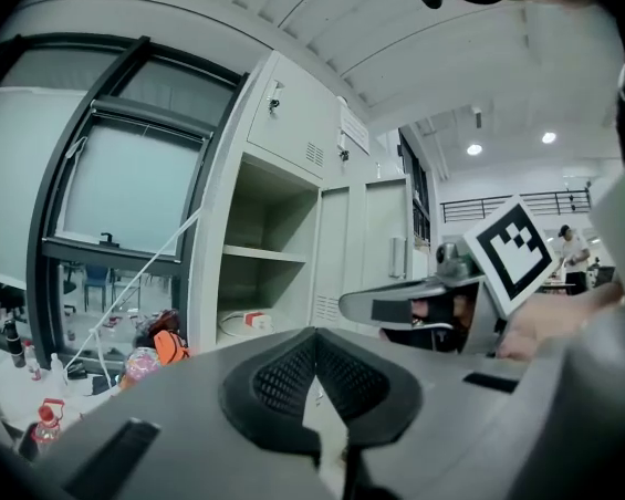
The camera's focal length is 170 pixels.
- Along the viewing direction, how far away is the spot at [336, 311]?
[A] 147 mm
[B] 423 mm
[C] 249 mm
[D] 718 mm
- B
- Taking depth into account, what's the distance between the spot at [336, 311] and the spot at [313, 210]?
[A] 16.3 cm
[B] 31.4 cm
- B
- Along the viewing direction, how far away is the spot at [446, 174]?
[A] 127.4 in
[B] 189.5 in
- B
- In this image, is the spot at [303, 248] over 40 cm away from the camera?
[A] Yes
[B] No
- A
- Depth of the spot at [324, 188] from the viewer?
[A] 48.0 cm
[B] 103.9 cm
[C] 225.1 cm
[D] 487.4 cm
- A
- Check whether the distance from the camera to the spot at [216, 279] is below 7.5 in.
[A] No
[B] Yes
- A
